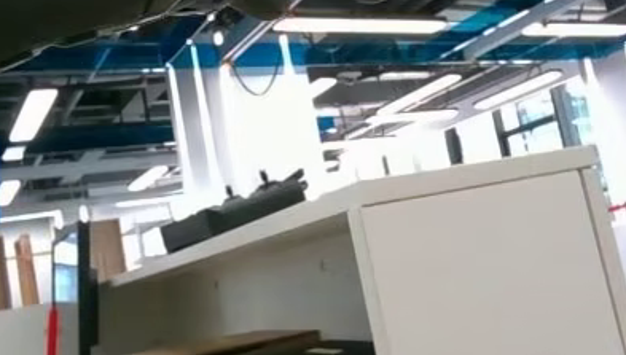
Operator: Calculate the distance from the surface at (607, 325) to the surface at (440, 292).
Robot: 5.4 inches
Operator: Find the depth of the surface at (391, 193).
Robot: 16.3 inches
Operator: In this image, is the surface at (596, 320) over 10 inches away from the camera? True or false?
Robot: true
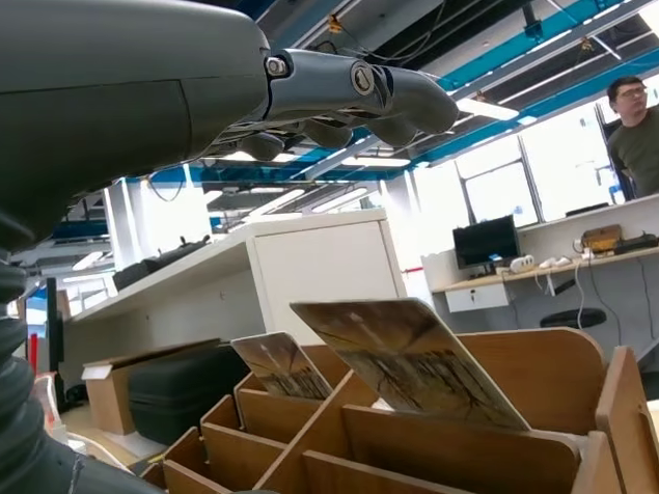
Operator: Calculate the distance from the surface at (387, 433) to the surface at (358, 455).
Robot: 0.9 inches
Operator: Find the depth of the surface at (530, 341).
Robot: 5.9 inches
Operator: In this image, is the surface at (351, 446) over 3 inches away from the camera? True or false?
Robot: true
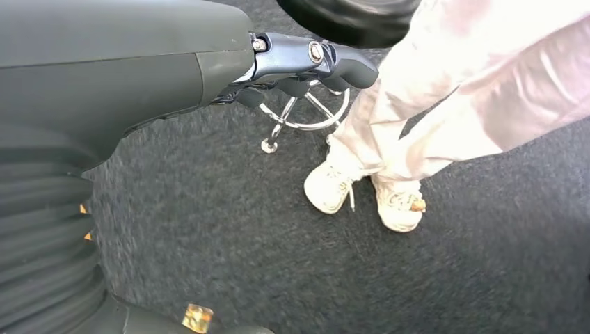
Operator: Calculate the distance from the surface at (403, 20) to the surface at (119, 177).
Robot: 30.8 inches
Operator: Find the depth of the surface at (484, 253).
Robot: 40.3 inches
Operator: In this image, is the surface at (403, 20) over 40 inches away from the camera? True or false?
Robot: false
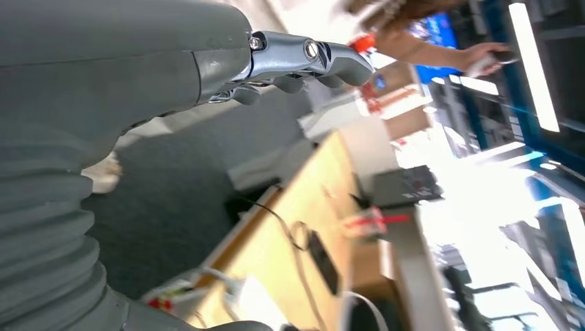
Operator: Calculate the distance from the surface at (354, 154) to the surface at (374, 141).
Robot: 4.9 inches
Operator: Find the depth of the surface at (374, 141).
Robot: 61.9 inches
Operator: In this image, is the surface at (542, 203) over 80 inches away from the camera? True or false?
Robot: true
